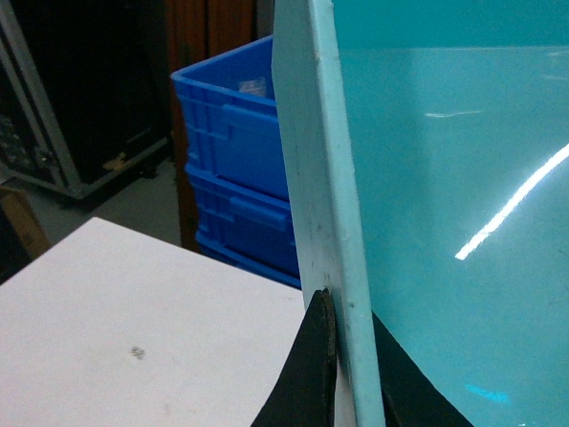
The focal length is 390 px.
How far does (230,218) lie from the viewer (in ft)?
2.226

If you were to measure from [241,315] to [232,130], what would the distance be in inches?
10.40

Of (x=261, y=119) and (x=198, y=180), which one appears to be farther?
(x=198, y=180)

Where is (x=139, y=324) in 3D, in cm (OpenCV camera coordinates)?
(-18.7, 14.3, 50.5)

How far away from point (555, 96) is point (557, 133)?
0.020 meters

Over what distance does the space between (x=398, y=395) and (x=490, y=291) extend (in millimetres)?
127

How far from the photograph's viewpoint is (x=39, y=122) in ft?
4.757

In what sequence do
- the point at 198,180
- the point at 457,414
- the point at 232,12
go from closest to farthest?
the point at 457,414 → the point at 198,180 → the point at 232,12

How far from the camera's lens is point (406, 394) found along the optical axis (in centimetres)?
6.3

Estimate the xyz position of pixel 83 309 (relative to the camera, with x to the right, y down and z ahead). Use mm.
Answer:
(-267, 128, 523)

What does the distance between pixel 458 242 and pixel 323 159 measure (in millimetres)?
126

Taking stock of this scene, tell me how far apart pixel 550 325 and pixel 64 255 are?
0.632 metres

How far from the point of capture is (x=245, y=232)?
673 millimetres

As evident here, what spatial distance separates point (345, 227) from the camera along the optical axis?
0.064 metres

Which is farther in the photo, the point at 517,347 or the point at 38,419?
the point at 38,419

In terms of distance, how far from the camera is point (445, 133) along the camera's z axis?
177mm

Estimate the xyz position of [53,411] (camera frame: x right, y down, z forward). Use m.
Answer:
(-0.246, 0.211, 0.419)

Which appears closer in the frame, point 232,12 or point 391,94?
point 391,94

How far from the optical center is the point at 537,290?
17.2cm

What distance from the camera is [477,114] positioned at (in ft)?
0.592

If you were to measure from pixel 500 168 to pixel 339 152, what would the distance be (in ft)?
0.489

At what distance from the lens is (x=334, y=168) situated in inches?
2.49

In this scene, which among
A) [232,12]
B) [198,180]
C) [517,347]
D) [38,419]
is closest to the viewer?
[517,347]
